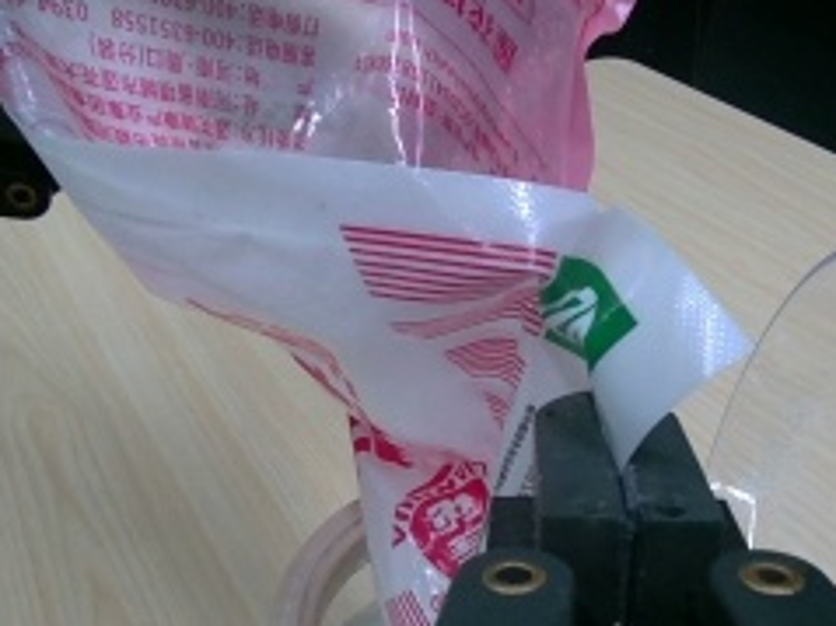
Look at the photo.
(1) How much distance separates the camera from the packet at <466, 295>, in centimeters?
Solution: 10.6 centimeters
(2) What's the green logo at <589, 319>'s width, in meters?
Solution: 0.011 meters
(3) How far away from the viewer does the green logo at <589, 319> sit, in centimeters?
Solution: 9.5 centimeters
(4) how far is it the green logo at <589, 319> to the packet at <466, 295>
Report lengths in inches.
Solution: 0.8 inches
